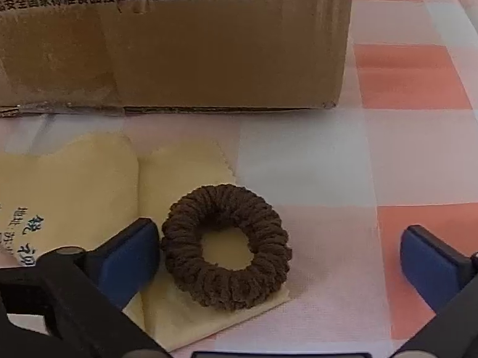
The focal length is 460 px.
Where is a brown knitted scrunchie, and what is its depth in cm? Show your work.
Pixel: (226, 204)
Opposite edges: (172, 277), (279, 217)
Size in pixels = √((279 - 172)² + (277 - 217)²) = 123 px
Real size ≈ 4.0 cm
Distance = focal length × real size / size in pixels = 460 × 4.0 / 123 = 15.0 cm
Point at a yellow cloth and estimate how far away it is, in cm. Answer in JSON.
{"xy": [82, 193], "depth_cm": 15.9}
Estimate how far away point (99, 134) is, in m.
0.18
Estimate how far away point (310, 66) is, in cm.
18.8
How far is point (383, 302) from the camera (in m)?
0.14
